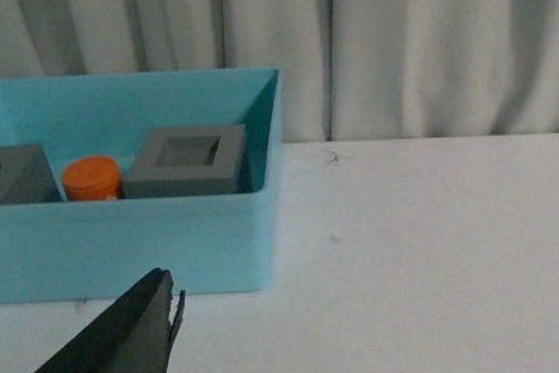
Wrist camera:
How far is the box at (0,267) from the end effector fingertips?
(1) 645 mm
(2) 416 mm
(2) 416 mm
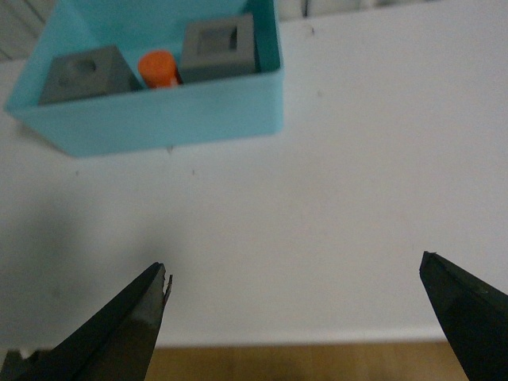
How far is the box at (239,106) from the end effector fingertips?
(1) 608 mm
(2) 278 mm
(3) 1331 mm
(2) 278 mm
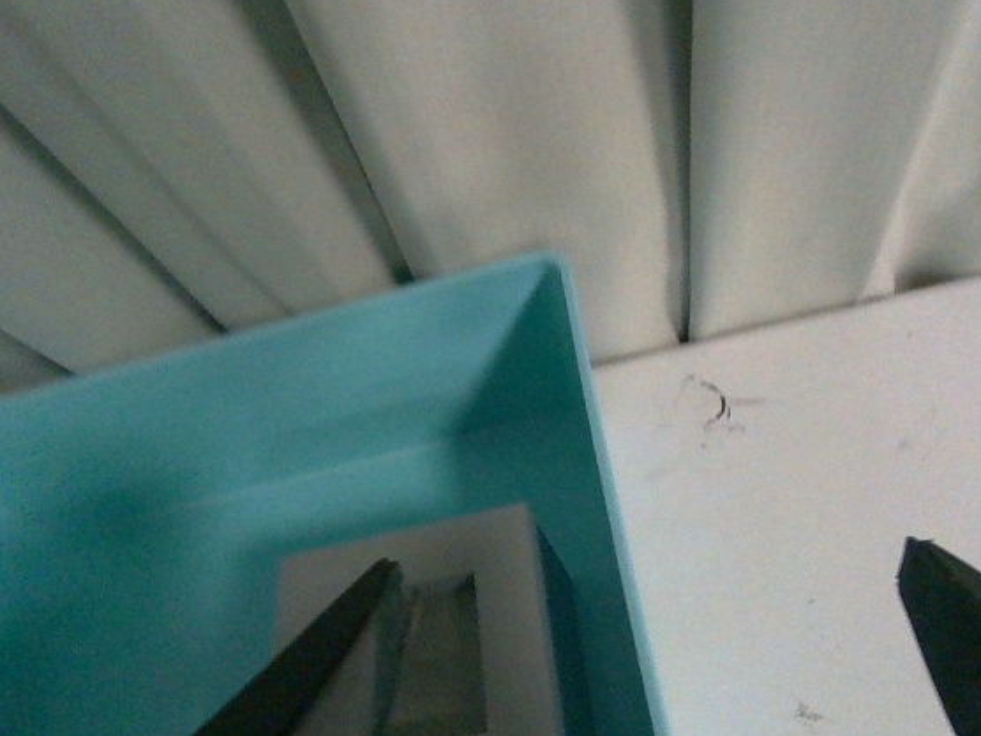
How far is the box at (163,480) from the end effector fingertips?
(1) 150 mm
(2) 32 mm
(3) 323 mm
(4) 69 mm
(3) 323 mm
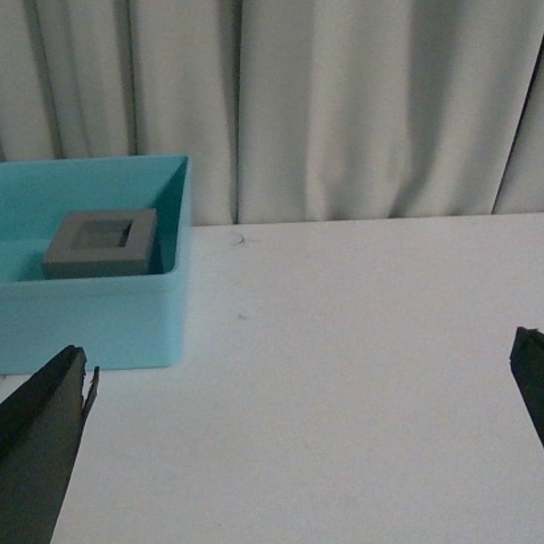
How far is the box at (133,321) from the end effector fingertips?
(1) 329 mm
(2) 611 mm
(1) 329 mm
